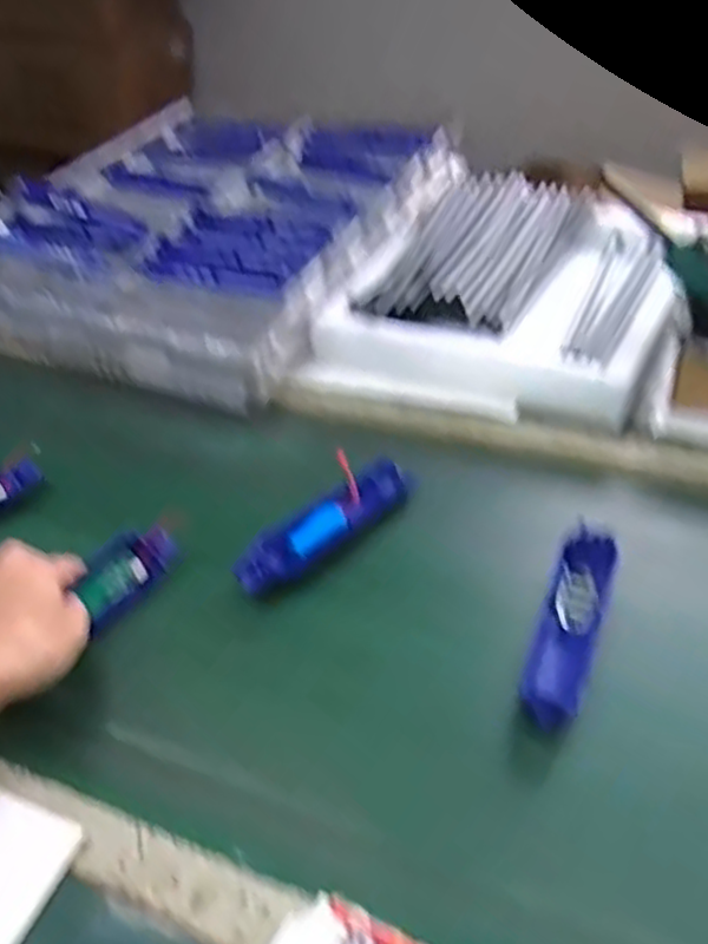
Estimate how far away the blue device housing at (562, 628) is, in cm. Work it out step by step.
Opposite edges: (598, 530), (539, 729)
Real size ≈ 13.1 cm
Size in the image = sqrt((598 - 539)^2 + (729 - 530)^2) = 208 px
Focal length ≈ 860 px
Distance from the camera = focal length * real size / size in the image = 860 * 13.1 / 208 = 54.2 cm
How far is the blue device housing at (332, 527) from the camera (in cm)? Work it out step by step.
Opposite edges: (239, 582), (408, 474)
Real size ≈ 14.7 cm
Size in the image = sqrt((408 - 239)^2 + (582 - 474)^2) = 201 px
Distance from the camera = focal length * real size / size in the image = 860 * 14.7 / 201 = 62.9 cm
